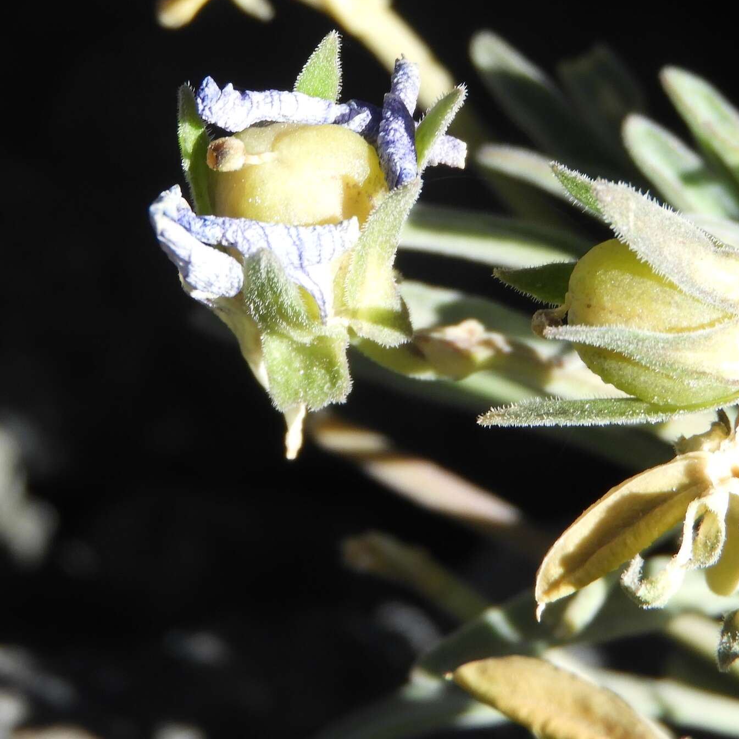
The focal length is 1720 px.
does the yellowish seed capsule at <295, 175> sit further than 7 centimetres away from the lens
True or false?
false
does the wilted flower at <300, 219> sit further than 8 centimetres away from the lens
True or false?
false
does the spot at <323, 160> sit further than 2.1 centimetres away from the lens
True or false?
true
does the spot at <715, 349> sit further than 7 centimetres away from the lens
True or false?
false
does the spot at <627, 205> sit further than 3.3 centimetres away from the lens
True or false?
true
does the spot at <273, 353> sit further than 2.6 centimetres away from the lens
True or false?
true
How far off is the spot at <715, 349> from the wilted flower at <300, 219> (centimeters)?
~1.3 centimetres
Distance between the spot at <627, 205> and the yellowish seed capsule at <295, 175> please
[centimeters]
~1.0 centimetres
